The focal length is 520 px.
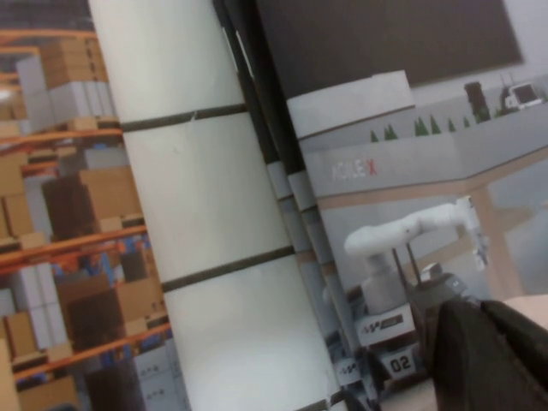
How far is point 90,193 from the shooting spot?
5.37 inches

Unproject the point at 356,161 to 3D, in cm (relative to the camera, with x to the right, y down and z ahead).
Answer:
(2.5, -1.5, 15.3)

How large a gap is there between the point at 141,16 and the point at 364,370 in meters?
0.118

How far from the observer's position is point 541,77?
0.585 feet

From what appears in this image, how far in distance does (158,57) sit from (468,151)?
0.097m

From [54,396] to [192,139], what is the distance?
7.4 centimetres

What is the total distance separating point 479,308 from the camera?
0.354ft

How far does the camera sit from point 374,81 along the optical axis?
0.157 metres

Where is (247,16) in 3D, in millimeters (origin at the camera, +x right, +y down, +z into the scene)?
(-7, -59, 156)

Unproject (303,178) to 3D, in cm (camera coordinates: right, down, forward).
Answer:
(1.0, -1.0, 15.1)

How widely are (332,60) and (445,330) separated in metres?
0.088

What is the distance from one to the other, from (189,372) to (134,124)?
69 millimetres

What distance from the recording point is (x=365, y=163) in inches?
6.03

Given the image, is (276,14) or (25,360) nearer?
(25,360)

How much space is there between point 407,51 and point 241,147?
6.1 cm

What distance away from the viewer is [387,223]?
5.90 inches

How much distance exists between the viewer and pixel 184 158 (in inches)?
5.74

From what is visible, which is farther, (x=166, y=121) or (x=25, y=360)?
(x=166, y=121)

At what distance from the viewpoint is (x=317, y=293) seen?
149 millimetres

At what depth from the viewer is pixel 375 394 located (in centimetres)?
14.3

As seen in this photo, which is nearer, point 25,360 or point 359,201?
point 25,360
